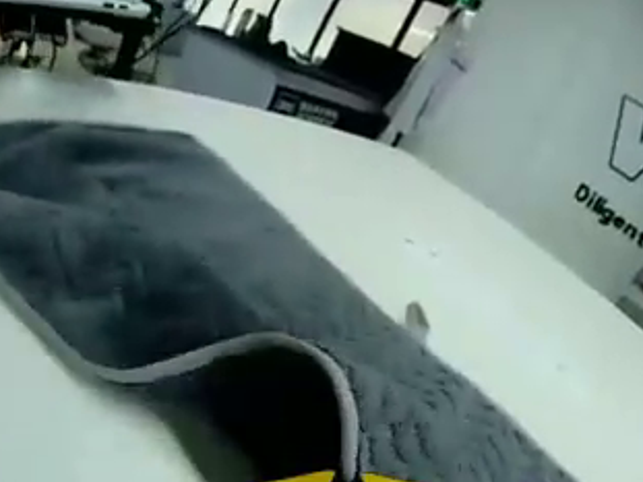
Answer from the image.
[request] what is distance between the spot at column 17, row 147 and the spot at column 354, row 282
Give it in feet. A rough figure will do. Tell me briefly.
[reply] Estimated: 1 ft.
[request] In this picture, how far from the camera is the spot at column 17, row 147? Give it in feet. A rough figure will do. Tell me briefly.
[reply] 1 ft from the camera.
[request] depth of the spot at column 397, row 38
Give it in feet. A rough figure will do. Tell me briefly.
[reply] Depth: 12 ft.
[request] The spot at column 354, row 282 vs the spot at column 497, row 123, which is nearer the lens? Answer in a sentence.
[reply] That would be the spot at column 354, row 282.
[request] What is the depth value of the spot at column 550, row 25? Give it in feet. A rough figure will do. Tell me briefly.
[reply] Roughly 7 ft.
[request] Range to the spot at column 364, row 100? Give it in feet. A rough figure will do. Tell me briefly.
[reply] About 8 ft from the camera.
